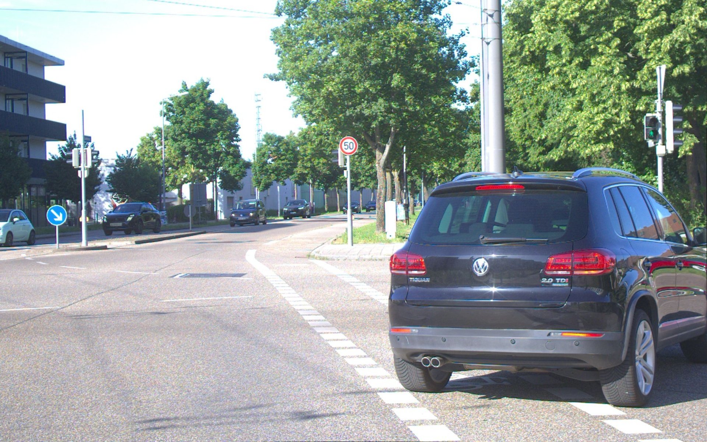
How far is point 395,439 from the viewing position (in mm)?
7746

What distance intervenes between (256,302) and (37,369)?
6.68m

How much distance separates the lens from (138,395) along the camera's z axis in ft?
31.1

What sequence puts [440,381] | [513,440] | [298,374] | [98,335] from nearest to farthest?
[513,440] < [440,381] < [298,374] < [98,335]

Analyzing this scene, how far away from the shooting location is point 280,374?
10520mm

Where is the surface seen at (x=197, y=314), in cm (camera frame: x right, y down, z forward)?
(-194, 122, 1593)

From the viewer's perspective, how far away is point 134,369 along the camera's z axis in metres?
11.0

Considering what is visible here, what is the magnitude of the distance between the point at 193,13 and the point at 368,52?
727 inches

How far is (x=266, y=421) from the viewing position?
836 centimetres

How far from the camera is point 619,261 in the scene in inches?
325

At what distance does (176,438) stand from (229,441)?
1.08 ft

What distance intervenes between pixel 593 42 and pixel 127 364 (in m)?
22.7

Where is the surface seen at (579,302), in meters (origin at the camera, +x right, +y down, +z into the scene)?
(1.47, 0.55, 8.12)

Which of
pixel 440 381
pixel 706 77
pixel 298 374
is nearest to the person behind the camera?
pixel 440 381

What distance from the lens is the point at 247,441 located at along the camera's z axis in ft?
25.6

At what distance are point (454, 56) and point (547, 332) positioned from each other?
4249cm

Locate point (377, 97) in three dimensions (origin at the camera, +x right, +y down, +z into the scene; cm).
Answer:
(104, -472, 5039)

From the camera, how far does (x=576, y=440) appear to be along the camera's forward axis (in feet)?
25.6

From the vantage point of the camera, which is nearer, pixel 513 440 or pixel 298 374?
pixel 513 440

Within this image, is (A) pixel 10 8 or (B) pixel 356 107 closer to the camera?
(A) pixel 10 8

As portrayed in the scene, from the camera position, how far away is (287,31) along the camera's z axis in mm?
52767

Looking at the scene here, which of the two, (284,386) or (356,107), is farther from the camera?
(356,107)

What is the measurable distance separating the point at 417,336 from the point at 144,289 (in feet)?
38.6
